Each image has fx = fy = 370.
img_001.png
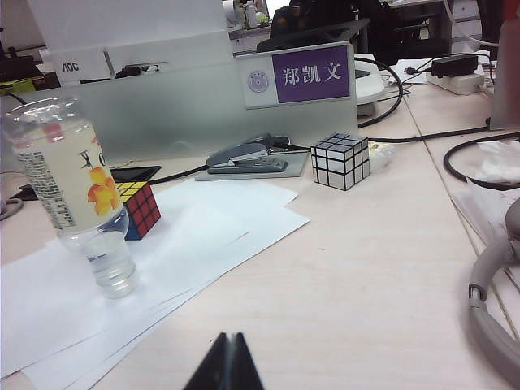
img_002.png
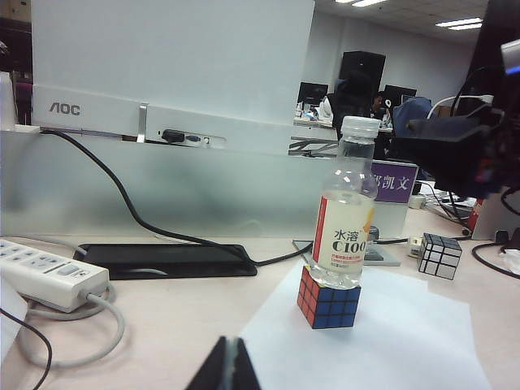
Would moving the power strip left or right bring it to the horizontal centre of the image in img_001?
Left.
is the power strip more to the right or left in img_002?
Left.
